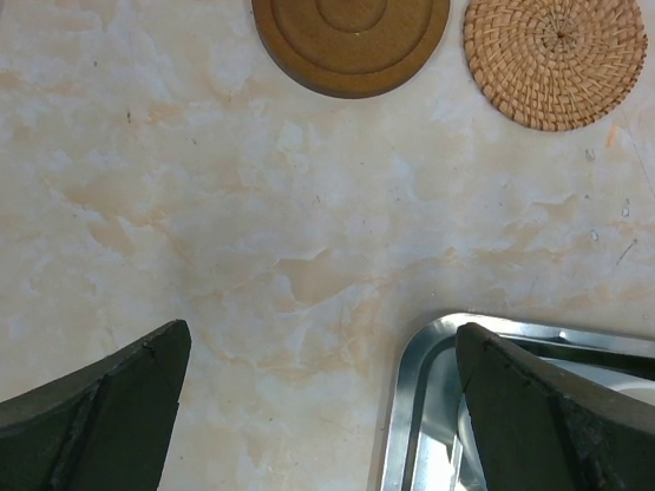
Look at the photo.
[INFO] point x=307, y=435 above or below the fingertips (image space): below
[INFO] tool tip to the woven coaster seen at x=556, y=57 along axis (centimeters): 18.3
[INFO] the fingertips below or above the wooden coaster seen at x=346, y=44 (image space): below
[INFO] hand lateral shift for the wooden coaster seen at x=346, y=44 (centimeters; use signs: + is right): 1.2
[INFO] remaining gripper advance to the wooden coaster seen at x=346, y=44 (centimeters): 17.7
